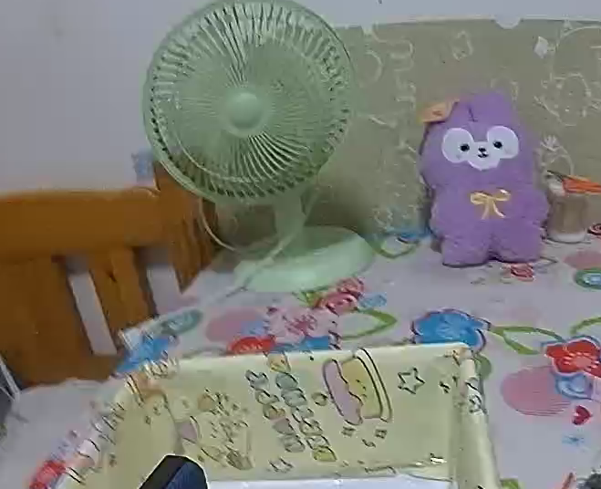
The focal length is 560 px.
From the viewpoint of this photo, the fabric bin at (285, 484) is 33 centimetres away.
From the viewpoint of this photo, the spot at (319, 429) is 32 centimetres away.
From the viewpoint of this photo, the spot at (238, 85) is 53 centimetres away.
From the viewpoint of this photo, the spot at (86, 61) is 79 centimetres away.
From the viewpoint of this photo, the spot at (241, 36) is 52 centimetres away.
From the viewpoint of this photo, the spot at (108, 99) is 80 centimetres away.
